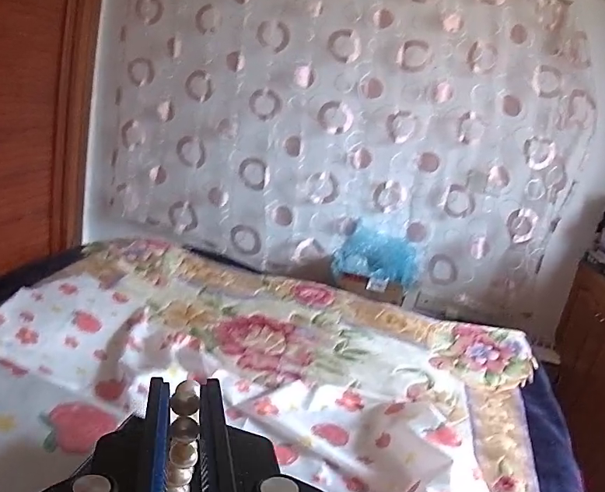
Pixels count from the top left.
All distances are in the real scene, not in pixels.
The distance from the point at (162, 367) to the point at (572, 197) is 1.9m.
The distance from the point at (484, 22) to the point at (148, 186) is 1.8m.
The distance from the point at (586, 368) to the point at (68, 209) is 2.1m.
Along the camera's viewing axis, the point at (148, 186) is 2.3m out.
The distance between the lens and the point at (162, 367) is 0.9m.
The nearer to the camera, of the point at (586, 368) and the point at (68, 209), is the point at (68, 209).
